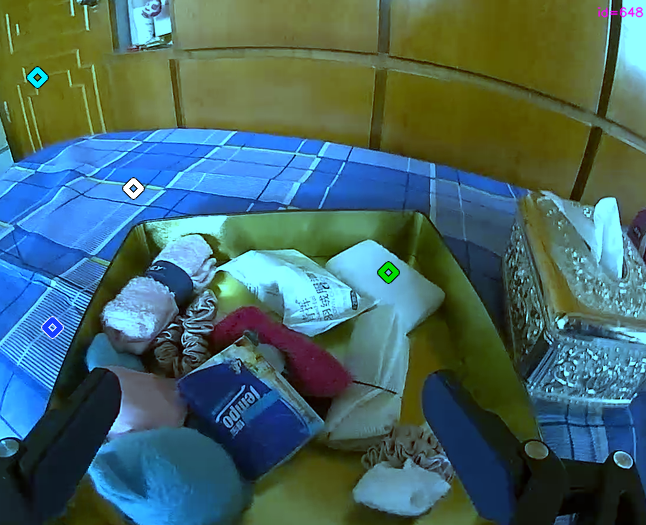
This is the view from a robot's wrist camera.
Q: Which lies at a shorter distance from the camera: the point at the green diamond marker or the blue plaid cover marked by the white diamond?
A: the point at the green diamond marker
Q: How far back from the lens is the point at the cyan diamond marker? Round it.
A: 103cm
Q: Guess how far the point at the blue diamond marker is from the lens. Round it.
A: 25cm
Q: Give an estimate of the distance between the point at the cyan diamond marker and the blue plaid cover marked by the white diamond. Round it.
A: 129cm
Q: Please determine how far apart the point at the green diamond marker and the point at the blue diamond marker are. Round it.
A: 31cm
